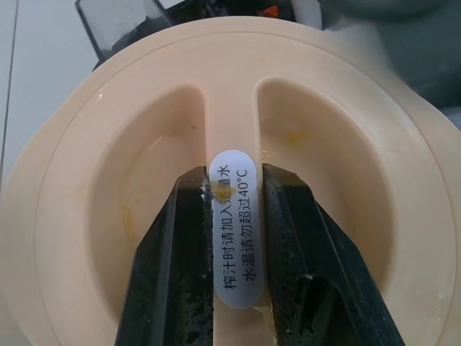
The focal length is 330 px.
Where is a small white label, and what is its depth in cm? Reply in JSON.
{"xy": [239, 279], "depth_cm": 8.1}
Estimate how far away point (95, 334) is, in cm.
8.6
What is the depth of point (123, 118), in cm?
10.5
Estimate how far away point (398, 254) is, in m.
0.086
